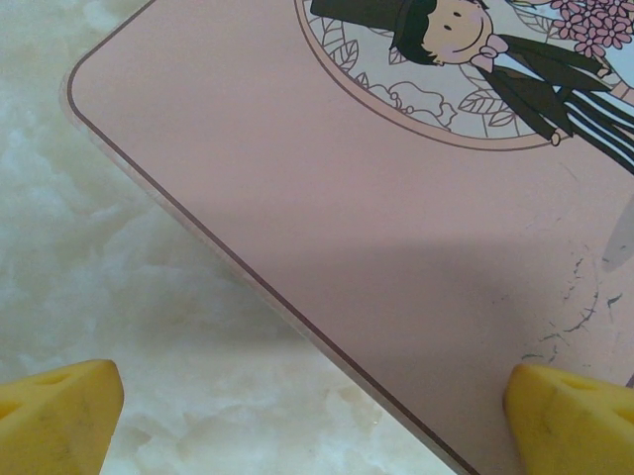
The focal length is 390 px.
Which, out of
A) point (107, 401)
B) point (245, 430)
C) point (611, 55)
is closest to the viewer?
point (107, 401)

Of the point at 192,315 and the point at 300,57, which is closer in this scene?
the point at 300,57

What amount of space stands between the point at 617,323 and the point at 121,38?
156 millimetres

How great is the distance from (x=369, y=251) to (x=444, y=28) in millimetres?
71

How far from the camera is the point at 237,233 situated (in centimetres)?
10.1

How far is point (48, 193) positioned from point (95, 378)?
15.5 centimetres

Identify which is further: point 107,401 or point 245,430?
point 245,430

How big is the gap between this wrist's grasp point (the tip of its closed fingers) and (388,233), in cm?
4.1

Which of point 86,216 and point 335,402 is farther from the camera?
point 86,216

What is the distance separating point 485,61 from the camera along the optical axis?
0.11 m

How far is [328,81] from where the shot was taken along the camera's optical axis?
0.361ft

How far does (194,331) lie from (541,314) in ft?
0.47

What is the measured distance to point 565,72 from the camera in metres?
0.11

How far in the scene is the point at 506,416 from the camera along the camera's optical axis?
95mm

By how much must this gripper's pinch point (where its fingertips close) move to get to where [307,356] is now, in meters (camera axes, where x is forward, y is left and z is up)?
(0.084, 0.002, -0.019)

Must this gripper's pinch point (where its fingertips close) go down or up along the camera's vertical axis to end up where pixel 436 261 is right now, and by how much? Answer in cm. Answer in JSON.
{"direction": "up", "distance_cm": 2.9}

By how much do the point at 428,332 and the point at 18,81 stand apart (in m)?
0.25

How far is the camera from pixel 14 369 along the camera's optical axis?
0.18 m

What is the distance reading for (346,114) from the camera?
108 millimetres

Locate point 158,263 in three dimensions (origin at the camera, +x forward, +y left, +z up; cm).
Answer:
(18.9, 7.4, -1.1)

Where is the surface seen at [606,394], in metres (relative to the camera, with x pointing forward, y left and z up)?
(0.075, -0.058, -0.030)

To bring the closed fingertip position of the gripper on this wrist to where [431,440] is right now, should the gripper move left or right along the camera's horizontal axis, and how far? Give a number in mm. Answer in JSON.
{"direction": "right", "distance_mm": 26}

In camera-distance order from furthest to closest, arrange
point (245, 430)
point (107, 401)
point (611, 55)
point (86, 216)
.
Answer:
point (86, 216) → point (245, 430) → point (611, 55) → point (107, 401)

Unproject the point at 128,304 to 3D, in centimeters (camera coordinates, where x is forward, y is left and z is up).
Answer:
(18.5, 8.7, -3.0)

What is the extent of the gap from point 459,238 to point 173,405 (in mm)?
144

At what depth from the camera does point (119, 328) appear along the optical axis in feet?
0.60

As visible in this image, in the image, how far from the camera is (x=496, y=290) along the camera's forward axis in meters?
0.10
